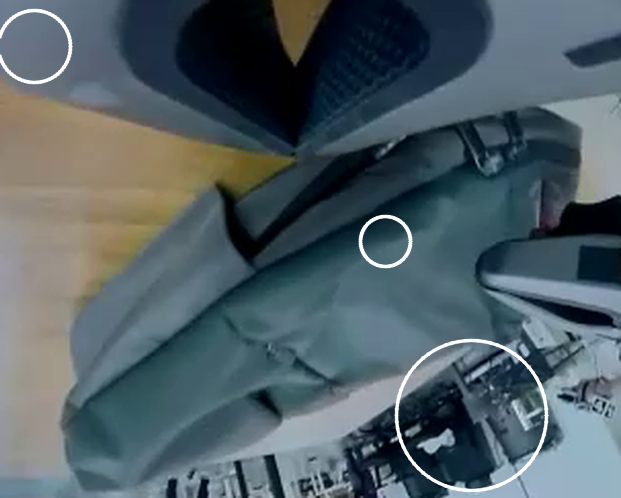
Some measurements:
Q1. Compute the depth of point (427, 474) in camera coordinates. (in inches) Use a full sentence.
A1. From the look of it, point (427, 474) is 108.6 in from the camera.

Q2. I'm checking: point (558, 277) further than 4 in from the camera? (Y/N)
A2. Y

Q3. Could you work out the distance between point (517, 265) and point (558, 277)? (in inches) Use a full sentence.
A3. The vector from point (517, 265) to point (558, 277) has a length of 0.9 in.

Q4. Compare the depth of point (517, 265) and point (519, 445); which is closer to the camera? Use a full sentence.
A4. From the camera's viewpoint, the closer of point (517, 265) and point (519, 445) is point (517, 265).

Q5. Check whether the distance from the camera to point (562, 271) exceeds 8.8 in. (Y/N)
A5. N

